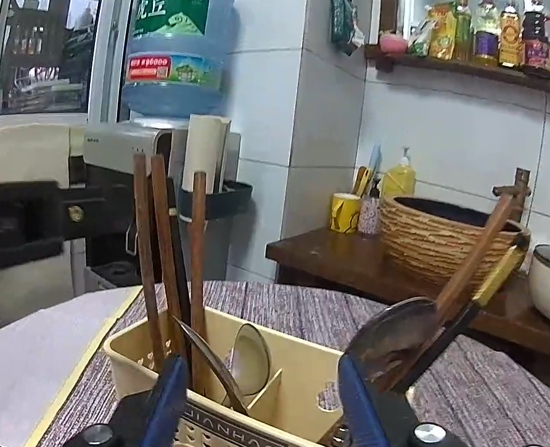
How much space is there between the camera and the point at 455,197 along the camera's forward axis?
3.471 feet

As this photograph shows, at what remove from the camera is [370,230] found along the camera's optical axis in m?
1.085

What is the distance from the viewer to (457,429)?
1.052ft

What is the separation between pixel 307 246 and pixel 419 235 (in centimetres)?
29.0

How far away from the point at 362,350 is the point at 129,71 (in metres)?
0.914

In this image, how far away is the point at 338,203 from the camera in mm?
1077

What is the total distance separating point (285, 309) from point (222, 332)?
0.357 meters

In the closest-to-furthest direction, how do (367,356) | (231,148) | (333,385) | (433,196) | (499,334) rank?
1. (367,356)
2. (333,385)
3. (499,334)
4. (231,148)
5. (433,196)

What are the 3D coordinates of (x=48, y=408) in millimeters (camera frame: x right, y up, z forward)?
(-214, -169, 280)

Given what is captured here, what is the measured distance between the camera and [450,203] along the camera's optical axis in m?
1.067

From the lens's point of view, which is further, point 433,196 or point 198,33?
point 433,196

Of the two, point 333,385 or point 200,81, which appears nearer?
point 333,385

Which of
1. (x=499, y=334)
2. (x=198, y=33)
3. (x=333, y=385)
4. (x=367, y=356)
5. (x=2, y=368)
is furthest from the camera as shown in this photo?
(x=198, y=33)

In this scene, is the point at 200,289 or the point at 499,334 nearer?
the point at 200,289

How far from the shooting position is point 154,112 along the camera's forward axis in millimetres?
873

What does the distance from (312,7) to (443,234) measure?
2.058ft

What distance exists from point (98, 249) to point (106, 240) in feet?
0.130

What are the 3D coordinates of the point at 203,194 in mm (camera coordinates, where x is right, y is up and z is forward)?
(-42, 17, 223)

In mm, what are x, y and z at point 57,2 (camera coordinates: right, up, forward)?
(-606, 656, 821)

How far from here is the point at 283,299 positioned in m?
0.590

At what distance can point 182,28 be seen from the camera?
78.5 cm

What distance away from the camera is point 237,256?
1.047 meters
